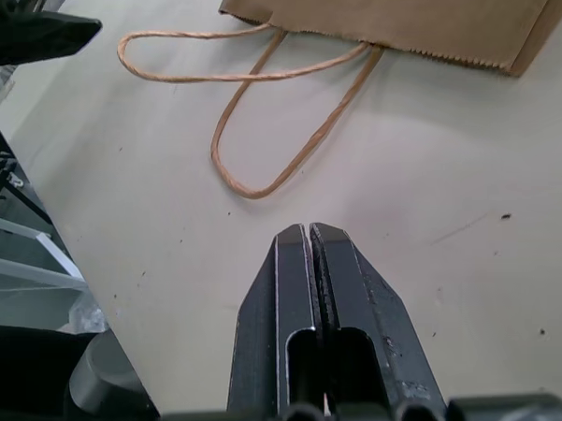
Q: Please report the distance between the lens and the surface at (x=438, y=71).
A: The camera is 14 cm from the surface at (x=438, y=71).
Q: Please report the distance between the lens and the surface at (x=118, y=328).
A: The camera is 19 cm from the surface at (x=118, y=328).
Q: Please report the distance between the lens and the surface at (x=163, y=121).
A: The camera is 24 cm from the surface at (x=163, y=121).
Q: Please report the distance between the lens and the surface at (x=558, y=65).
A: The camera is 12 cm from the surface at (x=558, y=65).
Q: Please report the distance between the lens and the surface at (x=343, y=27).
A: The camera is 17 cm from the surface at (x=343, y=27).
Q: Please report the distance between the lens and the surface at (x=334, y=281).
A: The camera is 7 cm from the surface at (x=334, y=281).
